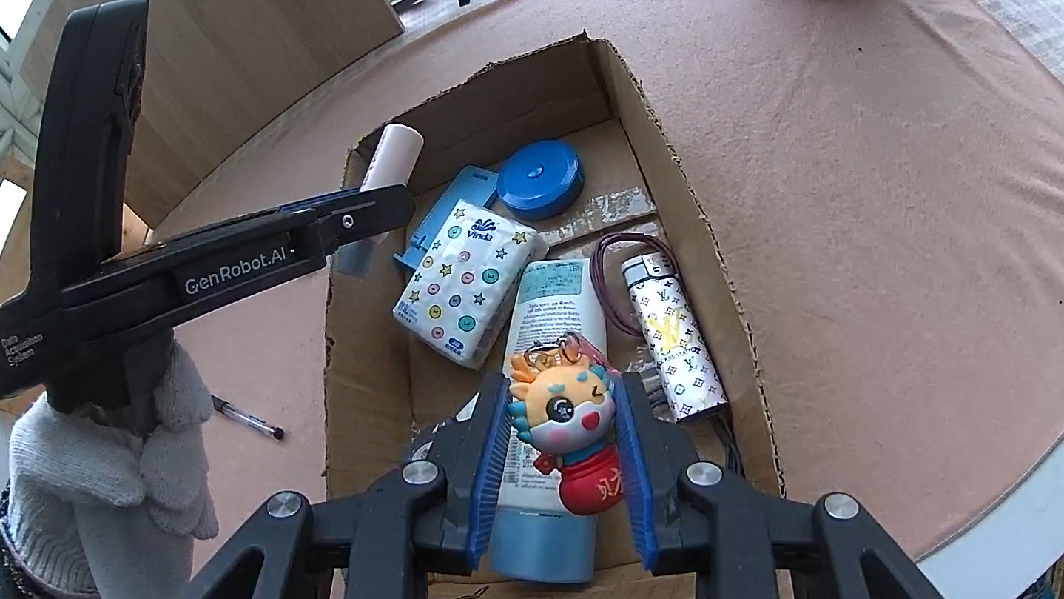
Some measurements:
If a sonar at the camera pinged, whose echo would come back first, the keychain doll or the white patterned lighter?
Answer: the keychain doll
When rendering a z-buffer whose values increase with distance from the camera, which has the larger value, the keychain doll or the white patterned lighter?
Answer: the white patterned lighter
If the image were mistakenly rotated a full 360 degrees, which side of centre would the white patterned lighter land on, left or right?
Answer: right
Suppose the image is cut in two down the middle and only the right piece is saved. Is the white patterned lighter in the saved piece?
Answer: yes
